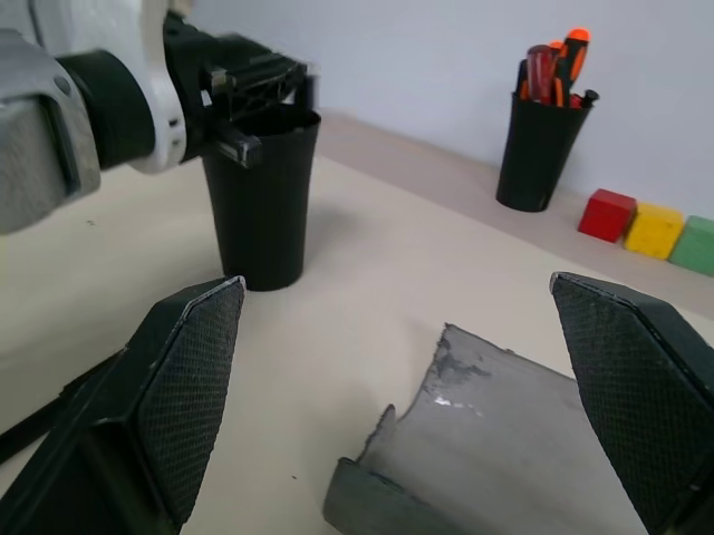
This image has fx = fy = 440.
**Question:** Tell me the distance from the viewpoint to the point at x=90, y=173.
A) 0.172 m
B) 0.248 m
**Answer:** A

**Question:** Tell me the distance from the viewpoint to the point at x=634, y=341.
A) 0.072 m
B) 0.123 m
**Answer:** A

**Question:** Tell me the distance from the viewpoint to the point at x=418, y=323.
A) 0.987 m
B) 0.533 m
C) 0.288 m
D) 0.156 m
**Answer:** C

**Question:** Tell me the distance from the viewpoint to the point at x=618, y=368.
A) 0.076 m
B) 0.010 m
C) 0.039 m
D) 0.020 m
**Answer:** A

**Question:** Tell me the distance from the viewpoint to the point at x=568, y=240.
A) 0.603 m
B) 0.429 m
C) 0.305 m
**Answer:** B

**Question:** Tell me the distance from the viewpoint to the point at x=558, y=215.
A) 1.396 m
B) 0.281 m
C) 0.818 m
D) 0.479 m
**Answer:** D

